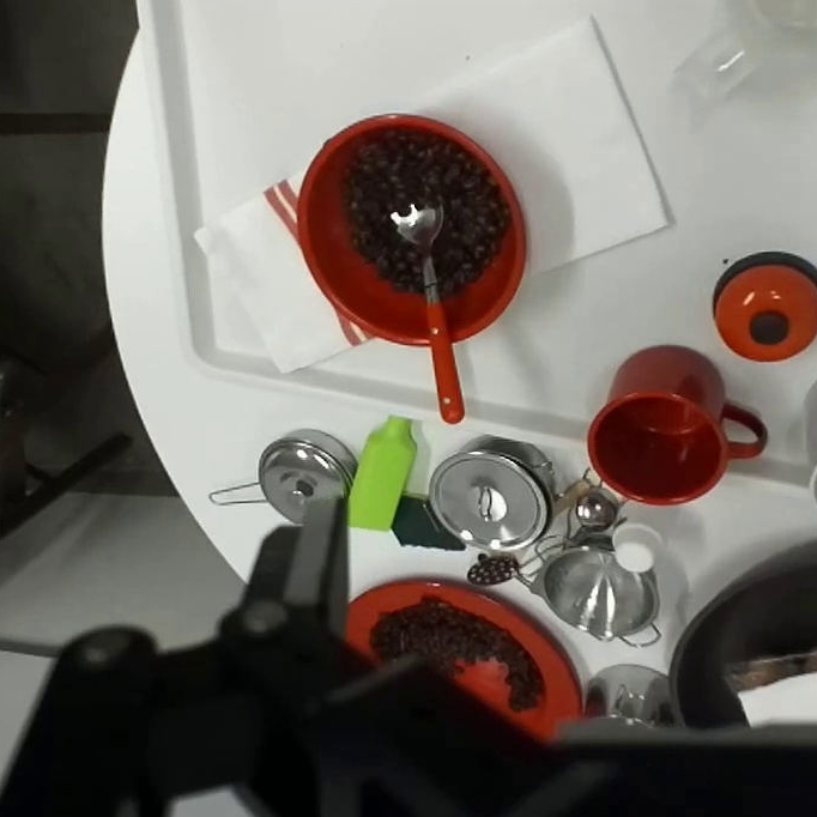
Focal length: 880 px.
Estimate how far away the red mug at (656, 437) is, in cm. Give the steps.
Physical size ~ 10.4 cm
Opposite edges: (604, 481), (723, 382)
Apparent size = sqrt((723 - 604)**2 + (481 - 382)**2) = 155 px
Distance = focal length * physical size / apparent size = 880 * 10.4 / 155 = 59.0 cm
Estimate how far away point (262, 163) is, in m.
0.660
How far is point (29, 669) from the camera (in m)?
1.641
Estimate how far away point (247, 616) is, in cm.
11.4
